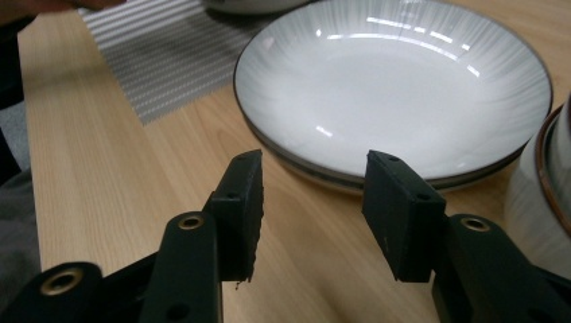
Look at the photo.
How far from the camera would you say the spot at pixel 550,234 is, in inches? That's 3.6 inches.
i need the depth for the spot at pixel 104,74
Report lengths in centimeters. Roughly 27.9 centimeters from the viewpoint.
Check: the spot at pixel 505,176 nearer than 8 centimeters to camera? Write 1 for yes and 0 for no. 0
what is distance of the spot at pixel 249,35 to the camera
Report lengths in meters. Maybe 0.296 meters.
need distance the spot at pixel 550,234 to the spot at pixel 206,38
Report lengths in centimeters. About 30.6 centimeters.
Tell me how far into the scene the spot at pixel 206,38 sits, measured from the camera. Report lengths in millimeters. Depth: 302 millimeters.
